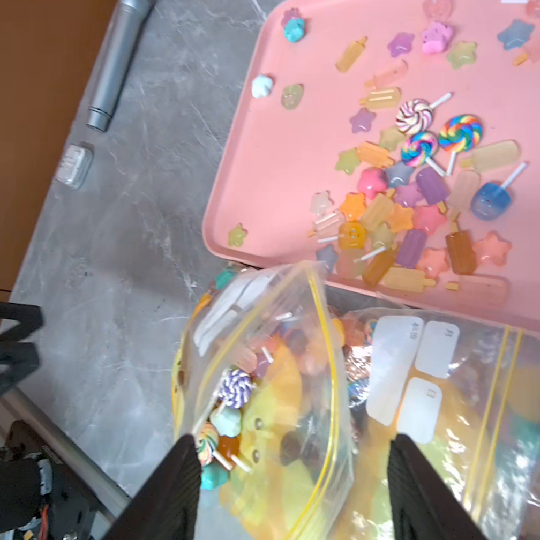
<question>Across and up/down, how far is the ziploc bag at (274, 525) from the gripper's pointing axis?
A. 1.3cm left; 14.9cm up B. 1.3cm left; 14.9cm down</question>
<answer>B</answer>
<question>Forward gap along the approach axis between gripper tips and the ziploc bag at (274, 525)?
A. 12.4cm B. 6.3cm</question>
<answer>B</answer>
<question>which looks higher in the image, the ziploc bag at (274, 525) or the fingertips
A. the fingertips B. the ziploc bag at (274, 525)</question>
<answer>A</answer>
